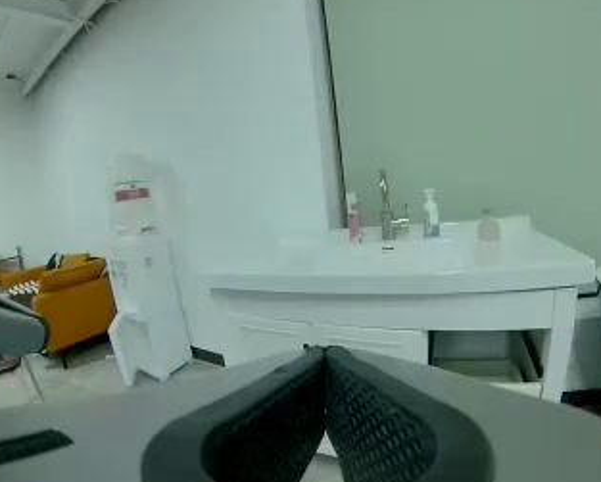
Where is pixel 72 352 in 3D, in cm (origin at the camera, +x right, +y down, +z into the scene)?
(-164.4, 84.1, 179.1)

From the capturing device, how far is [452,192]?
1103mm

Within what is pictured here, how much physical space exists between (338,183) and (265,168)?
345mm

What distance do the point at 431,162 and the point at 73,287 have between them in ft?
7.314

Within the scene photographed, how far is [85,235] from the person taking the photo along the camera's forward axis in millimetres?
2377

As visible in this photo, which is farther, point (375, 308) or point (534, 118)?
point (534, 118)

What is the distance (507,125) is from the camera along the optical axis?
3.094 feet

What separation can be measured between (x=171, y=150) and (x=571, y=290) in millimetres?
1861

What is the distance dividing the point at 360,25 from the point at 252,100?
0.632 m

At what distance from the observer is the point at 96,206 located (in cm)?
217.6

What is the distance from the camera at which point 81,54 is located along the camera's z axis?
210.5 cm

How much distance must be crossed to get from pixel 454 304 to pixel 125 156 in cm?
182.7

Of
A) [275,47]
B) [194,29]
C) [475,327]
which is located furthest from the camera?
[194,29]

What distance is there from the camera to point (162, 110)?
159.3 centimetres

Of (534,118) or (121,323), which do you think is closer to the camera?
(534,118)

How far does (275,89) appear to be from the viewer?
1198mm

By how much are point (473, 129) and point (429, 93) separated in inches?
9.65

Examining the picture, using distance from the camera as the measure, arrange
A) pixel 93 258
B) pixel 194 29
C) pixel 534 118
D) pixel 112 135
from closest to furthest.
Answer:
1. pixel 534 118
2. pixel 194 29
3. pixel 112 135
4. pixel 93 258

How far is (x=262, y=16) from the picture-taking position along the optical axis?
116.0 cm

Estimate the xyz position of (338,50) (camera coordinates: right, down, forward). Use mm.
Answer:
(174, -902, 1193)

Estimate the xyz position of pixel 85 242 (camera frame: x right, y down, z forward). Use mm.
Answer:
(-1998, 65, 2405)

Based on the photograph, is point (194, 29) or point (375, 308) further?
point (194, 29)

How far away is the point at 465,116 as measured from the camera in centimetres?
101.2
